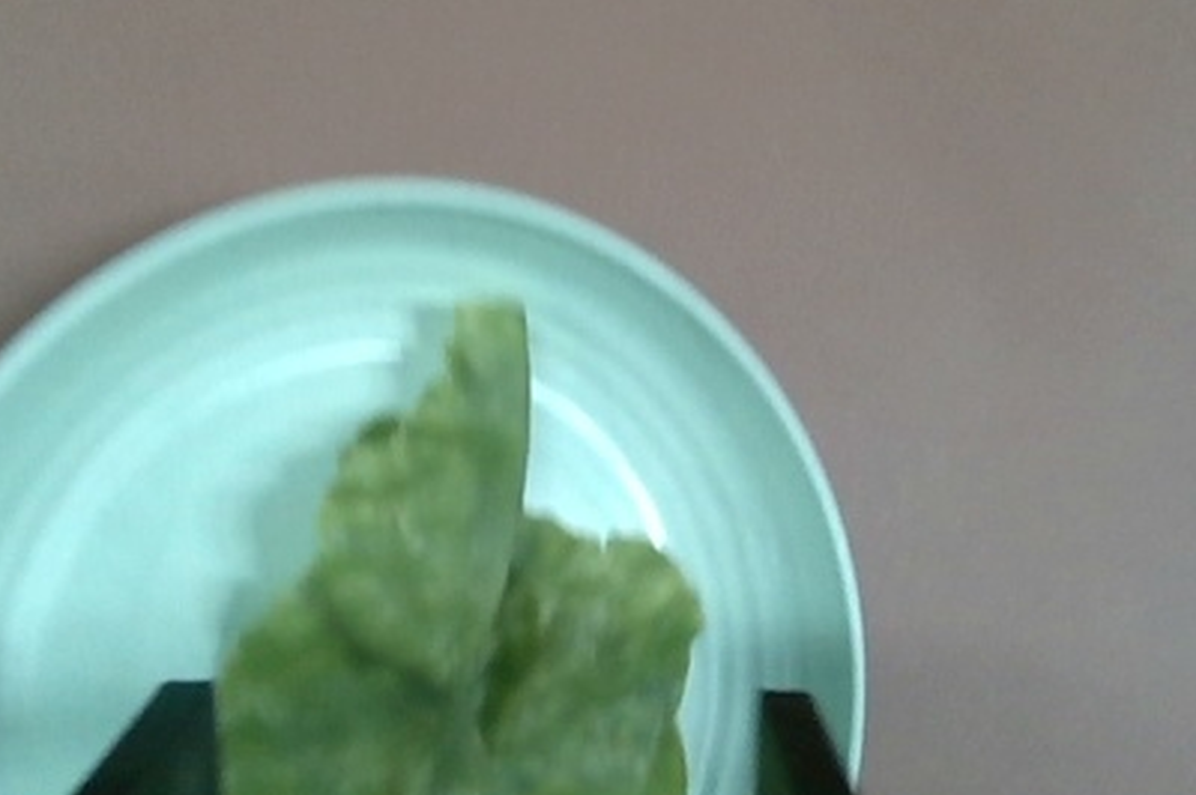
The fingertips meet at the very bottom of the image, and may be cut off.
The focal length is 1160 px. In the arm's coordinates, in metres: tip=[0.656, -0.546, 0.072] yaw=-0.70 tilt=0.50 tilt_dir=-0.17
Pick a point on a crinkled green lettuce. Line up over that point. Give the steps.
Crinkled green lettuce: at (452, 775)
Going straight down, the gripper lands at: (392, 714)
Error right in the image ≈ 0.010 m
Error up in the image ≈ -0.010 m
Image right, in the arm's axes = (cos(yaw), sin(yaw)) = (cos(-0.70), sin(-0.70)) = (0.765, -0.644)
Image up, in the arm's axes = (-sin(yaw), cos(yaw)) = (0.644, 0.765)
Move = error right × image right + error up × image up = 0.010 × (0.765, -0.644) + (-0.010) × (0.644, 0.765) = (0.001, -0.014) m
Goal = tip + move = (0.656, -0.546) + (0.001, -0.014) = (0.657, -0.560) m
Distance to move = √(0.001² + (-0.014)²) = 0.014 m
Already lined up (within 0.02 m)? 0.014 < 0.02, so yes
